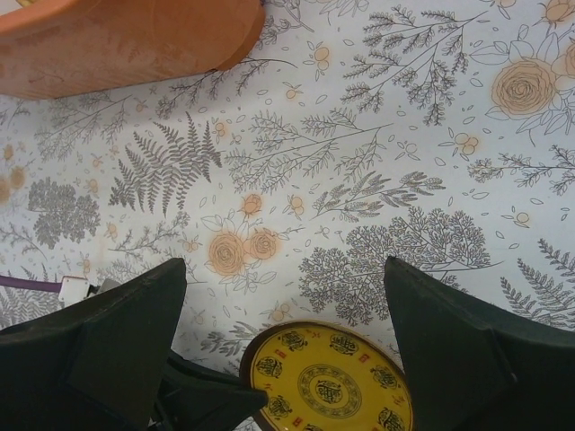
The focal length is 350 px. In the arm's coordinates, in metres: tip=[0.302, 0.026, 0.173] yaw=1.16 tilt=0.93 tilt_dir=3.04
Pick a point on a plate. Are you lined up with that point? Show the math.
Plate: pixel (328, 381)
Where the gripper would land if lowered vertically: (358, 241)
Gap right in the image ≈ -0.023 m
Gap up in the image ≈ -0.118 m
Image right, in the arm's axes = (cos(yaw), sin(yaw)) = (cos(1.16), sin(1.16)) = (0.399, 0.917)
Image up, in the arm's axes = (-sin(yaw), cos(yaw)) = (-0.917, 0.399)
Move = gap right * image right + gap up * image up = -0.023 * (0.399, 0.917) + (-0.118) * (-0.917, 0.399) = (0.099, -0.068) m
Target = tip + move = (0.302, 0.026) + (0.099, -0.068) = (0.401, -0.042) m
Length of the move = sqrt(0.099^2 + (-0.068)^2) = 0.120 m
Lined up (within 0.02 m)? 0.120 >= 0.02, so no
